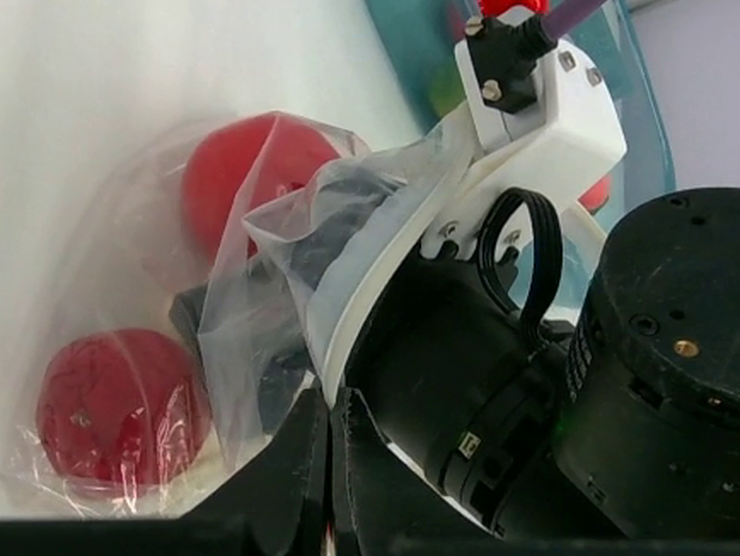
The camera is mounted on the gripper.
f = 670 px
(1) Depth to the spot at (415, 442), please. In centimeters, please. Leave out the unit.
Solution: 19.7
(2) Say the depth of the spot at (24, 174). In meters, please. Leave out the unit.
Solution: 0.267
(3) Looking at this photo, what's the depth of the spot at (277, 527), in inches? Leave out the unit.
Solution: 2.9
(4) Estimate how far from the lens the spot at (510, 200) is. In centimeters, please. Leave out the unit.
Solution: 20.2
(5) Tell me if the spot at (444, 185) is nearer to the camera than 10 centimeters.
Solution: no
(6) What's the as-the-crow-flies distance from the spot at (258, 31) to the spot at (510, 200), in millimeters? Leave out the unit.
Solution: 235
